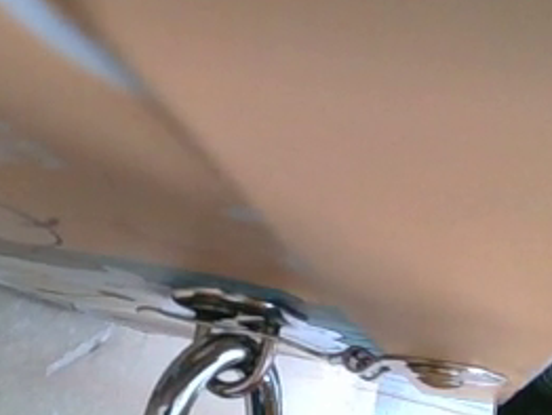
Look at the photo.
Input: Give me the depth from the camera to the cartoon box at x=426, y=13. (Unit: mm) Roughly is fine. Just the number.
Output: 39
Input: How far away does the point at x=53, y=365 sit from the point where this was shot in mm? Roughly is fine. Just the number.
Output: 154
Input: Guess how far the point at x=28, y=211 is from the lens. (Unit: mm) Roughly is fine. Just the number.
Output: 74
